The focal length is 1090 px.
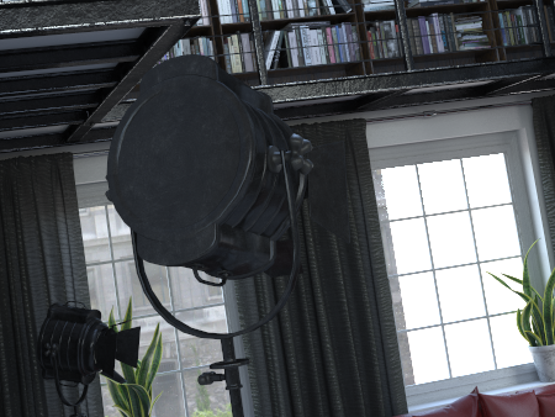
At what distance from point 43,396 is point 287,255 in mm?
4171

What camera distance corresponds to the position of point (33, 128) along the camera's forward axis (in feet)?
19.3

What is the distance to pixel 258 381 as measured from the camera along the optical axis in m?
6.41

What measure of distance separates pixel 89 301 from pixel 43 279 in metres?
0.30

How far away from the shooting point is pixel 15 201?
6.03 meters

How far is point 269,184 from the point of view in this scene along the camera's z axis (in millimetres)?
1934

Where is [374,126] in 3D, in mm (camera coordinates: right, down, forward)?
(603, -513, 6817)

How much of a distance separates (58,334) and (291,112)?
6.75ft

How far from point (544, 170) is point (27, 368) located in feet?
11.2

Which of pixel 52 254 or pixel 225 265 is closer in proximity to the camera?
pixel 225 265

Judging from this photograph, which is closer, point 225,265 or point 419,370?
point 225,265

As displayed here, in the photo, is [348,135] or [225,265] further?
[348,135]

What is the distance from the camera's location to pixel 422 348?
6967mm

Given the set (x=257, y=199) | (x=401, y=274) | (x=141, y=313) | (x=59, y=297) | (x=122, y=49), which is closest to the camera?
(x=257, y=199)

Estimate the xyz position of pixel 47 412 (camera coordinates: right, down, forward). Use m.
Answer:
(-1.26, 1.11, 6.06)

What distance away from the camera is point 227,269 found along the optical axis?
78.6 inches

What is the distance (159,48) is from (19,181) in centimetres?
267

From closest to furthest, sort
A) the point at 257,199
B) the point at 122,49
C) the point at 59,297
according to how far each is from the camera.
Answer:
the point at 257,199
the point at 122,49
the point at 59,297

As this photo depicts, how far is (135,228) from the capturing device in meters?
1.93

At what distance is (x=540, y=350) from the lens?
6987mm

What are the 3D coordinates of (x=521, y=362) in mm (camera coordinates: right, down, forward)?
(1552, 971, 7161)

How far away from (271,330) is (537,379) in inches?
74.3

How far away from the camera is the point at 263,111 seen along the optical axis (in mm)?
2043
